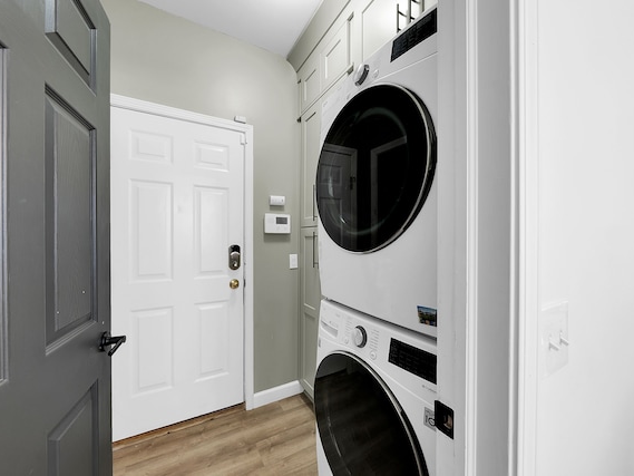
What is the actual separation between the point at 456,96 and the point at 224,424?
2.10m

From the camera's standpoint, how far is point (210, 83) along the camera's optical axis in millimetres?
1789

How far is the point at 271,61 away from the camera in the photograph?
6.58ft

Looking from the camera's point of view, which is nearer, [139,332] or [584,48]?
[584,48]

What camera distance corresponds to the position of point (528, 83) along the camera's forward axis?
0.38 m

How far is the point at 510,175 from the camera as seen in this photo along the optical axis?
379 mm

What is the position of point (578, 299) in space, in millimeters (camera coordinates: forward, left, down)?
(543, -512, 120)

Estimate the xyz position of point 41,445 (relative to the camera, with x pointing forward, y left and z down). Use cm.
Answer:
(53, 56, 42)

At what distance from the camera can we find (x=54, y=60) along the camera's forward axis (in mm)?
586

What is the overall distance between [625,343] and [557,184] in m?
0.55

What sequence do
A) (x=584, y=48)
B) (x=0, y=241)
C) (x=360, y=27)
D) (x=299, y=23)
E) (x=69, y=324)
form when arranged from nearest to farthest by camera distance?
(x=0, y=241)
(x=584, y=48)
(x=69, y=324)
(x=360, y=27)
(x=299, y=23)

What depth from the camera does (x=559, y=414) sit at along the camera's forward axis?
0.51m

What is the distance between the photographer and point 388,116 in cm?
74

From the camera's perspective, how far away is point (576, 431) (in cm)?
56

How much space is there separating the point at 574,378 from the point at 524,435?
0.86 ft

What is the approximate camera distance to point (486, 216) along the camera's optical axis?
0.41 meters

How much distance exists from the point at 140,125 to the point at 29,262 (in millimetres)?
1386

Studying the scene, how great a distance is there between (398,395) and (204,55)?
2165 mm

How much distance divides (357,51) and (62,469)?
74.0 inches

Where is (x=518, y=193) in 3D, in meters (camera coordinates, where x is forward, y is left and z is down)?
(0.38, -0.28, -0.06)

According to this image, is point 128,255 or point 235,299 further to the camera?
point 235,299

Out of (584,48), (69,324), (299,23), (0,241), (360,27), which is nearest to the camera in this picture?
(0,241)

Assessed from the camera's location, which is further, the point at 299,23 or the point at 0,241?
the point at 299,23
